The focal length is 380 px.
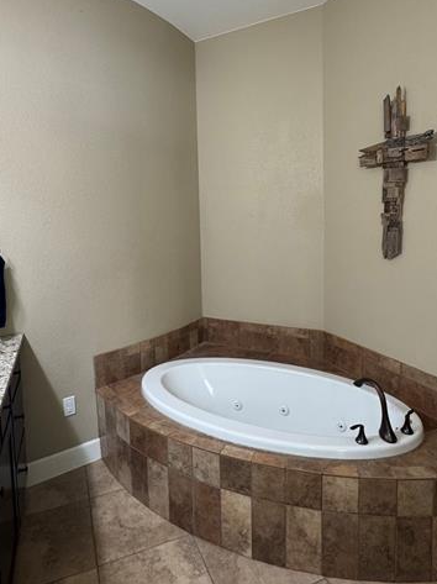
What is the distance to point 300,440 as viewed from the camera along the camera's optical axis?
1736 millimetres

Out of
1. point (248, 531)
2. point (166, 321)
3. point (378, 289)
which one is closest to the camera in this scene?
point (248, 531)

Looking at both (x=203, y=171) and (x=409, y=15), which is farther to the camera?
(x=203, y=171)

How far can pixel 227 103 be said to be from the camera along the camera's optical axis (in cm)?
268

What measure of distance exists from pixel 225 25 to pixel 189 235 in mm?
1518

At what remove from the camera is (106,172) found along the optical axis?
2.23 m

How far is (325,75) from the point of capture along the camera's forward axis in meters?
2.40

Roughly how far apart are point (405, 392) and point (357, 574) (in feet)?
2.84

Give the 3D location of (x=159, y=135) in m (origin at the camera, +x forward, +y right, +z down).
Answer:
(2.48, -0.40, -1.08)

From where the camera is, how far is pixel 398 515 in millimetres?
1613

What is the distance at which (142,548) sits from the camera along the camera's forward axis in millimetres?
1845

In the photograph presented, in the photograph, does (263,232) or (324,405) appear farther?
(263,232)

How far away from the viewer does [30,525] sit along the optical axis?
2.00m

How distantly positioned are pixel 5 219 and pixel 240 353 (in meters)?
1.77

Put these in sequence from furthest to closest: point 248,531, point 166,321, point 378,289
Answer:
point 166,321 > point 378,289 > point 248,531

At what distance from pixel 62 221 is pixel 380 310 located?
74.7 inches

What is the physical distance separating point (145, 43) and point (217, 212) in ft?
4.10

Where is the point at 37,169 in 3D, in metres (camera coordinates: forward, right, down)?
(1.99, -0.99, -0.68)

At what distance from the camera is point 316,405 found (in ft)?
7.77

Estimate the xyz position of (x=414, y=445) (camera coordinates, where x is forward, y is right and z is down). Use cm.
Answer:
(174, 83, 63)

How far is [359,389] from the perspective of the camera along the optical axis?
218 centimetres

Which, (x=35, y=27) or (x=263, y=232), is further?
(x=263, y=232)

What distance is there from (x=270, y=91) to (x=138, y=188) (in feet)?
3.82
